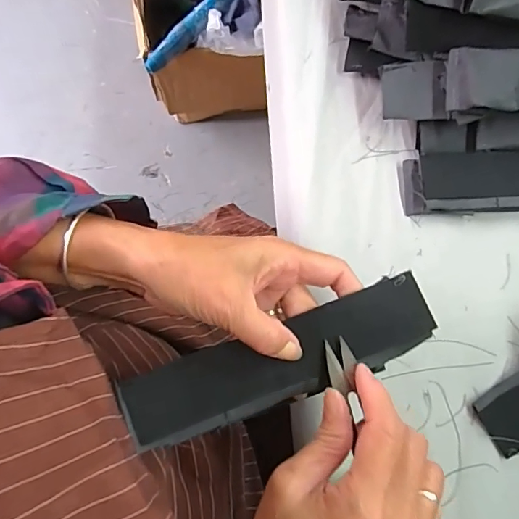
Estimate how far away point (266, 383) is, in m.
0.261
